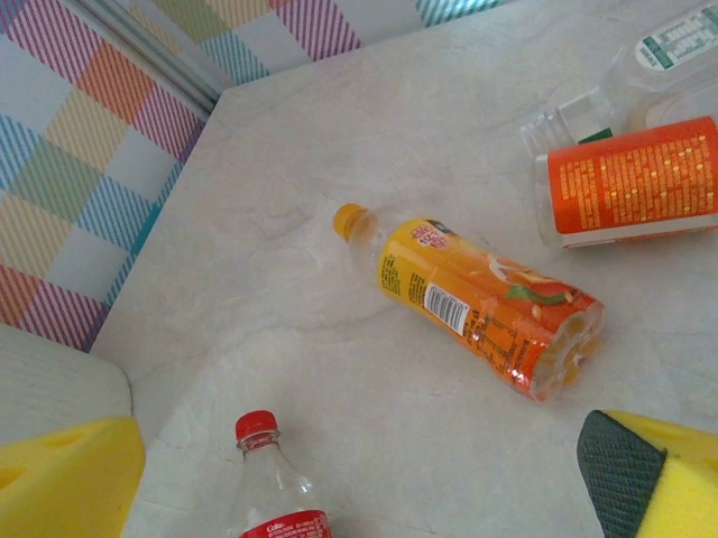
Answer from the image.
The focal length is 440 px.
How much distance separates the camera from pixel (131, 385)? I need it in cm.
50.1
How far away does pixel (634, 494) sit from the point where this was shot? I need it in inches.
3.0
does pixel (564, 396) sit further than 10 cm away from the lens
Yes.
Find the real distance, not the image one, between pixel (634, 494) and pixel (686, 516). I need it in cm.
1.1
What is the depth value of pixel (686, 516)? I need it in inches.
2.5
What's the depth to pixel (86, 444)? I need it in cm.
7.7
